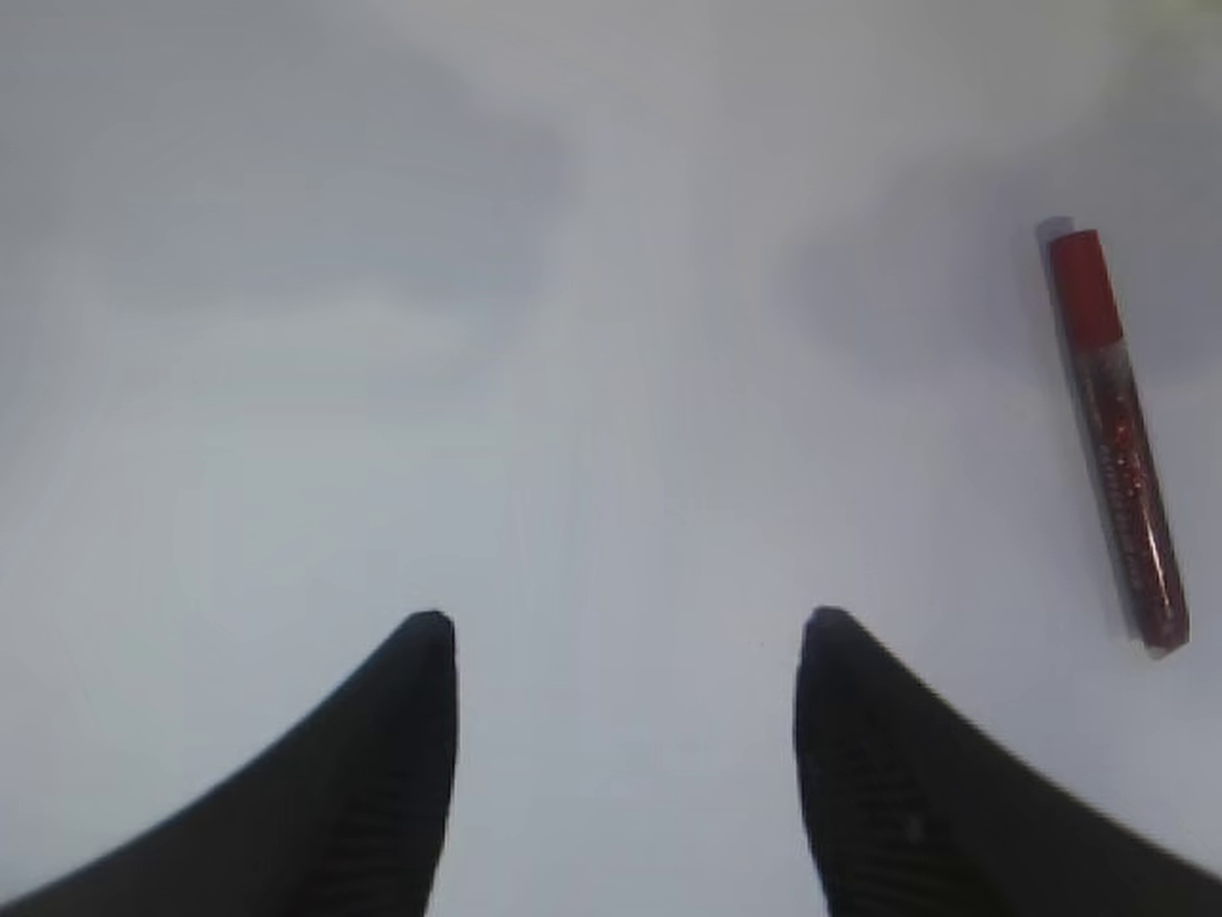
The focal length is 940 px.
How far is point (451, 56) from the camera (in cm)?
25.6
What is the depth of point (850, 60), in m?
0.265
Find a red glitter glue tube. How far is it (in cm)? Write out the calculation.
Location: (1079, 268)
Edges: (1070, 233), (1168, 649)
Size in the image = √((1168 − 1070)² + (649 − 233)²) = 427 px
Actual size ≈ 12.6 cm
Distance from the camera = focal length × actual size / size in the image = 940 × 12.6 / 427 = 27.7 cm
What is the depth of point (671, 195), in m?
0.265
